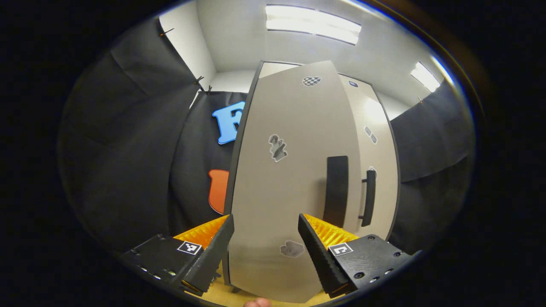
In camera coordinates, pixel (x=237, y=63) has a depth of 67 in.
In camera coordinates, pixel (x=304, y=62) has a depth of 62 in.
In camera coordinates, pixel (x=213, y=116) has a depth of 35 in.
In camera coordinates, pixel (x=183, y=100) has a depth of 28 in.
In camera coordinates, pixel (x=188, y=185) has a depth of 25 in.
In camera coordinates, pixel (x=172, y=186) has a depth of 24 in.
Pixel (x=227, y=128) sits 34 in from the camera.
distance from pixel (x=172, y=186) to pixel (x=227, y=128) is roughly 22 in
